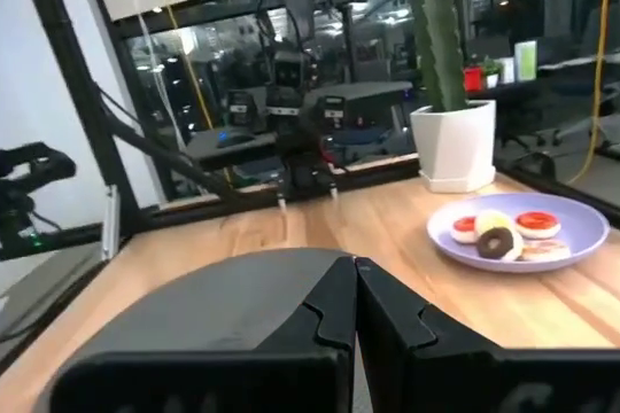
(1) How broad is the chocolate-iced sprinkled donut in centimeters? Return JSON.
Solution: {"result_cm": 3.8}
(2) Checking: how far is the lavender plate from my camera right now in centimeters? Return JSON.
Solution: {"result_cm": 43.4}
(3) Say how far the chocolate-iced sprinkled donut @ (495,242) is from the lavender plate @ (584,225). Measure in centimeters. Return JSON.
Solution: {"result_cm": 12.3}
